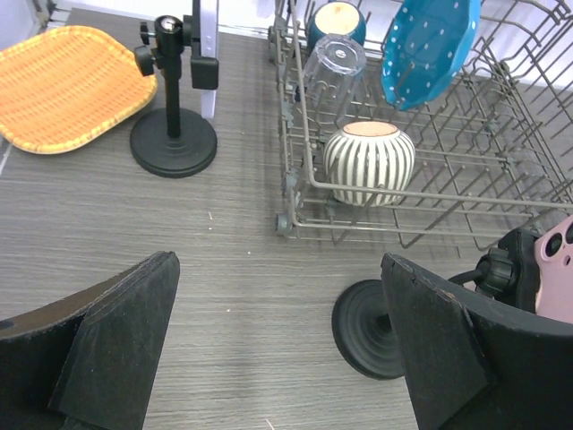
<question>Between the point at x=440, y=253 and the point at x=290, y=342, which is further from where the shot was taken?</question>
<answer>the point at x=440, y=253</answer>
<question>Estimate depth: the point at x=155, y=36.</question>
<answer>approx. 32.9 centimeters</answer>
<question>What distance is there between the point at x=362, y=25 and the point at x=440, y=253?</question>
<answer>approx. 33.5 centimeters</answer>
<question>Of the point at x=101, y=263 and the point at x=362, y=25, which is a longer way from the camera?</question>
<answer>the point at x=362, y=25</answer>
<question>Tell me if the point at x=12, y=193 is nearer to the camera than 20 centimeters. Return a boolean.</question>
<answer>false</answer>
